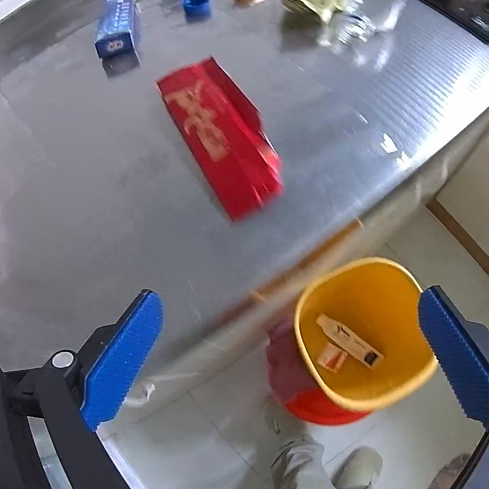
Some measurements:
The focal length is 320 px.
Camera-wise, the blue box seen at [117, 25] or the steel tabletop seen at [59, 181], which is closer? The steel tabletop
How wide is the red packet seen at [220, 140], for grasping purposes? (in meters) About 0.053 m
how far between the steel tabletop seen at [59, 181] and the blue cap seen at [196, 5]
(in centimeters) About 25.6 cm
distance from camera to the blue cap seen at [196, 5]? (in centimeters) About 31.6 cm
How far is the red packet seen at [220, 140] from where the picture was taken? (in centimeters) About 20.7 cm
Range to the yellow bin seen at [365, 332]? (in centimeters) About 62.2 cm
